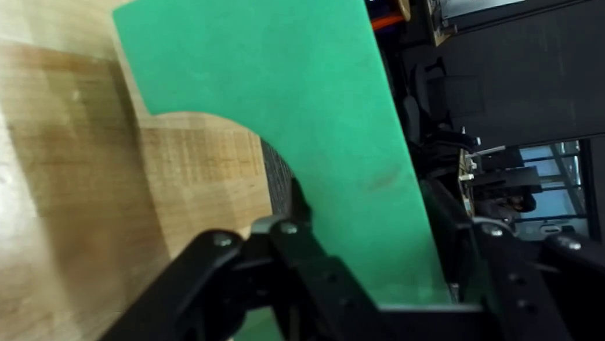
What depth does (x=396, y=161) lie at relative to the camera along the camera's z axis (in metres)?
0.135

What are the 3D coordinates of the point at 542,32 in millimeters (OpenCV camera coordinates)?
(2322, -1343, 4177)

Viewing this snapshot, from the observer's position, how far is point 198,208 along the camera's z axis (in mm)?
194

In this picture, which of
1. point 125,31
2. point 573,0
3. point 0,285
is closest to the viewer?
point 0,285

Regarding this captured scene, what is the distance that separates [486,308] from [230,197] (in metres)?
0.144

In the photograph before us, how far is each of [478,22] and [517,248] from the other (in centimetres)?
483.2

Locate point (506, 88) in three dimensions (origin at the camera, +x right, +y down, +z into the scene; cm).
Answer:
(210.4, -84.7, 444.3)

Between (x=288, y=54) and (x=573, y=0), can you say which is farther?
(x=573, y=0)

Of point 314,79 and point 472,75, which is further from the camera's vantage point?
point 472,75

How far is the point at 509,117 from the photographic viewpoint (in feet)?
14.802

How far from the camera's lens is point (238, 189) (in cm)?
22.3

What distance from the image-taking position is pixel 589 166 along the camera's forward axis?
440.8 cm

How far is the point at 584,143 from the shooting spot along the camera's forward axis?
4.358 m

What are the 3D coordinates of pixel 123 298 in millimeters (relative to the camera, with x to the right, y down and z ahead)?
(-64, 46, 152)

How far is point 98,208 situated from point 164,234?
1.27 inches

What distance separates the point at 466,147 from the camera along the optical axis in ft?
14.328

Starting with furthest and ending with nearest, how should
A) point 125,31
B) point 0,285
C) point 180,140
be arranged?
point 180,140, point 125,31, point 0,285

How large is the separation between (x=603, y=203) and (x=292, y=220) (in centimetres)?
534.3

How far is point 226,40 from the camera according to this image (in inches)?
5.36

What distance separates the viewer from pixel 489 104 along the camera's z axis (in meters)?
4.545

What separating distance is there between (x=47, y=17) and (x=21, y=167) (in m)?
0.052

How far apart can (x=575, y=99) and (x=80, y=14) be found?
498.2 cm

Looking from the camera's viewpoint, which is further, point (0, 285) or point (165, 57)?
point (165, 57)
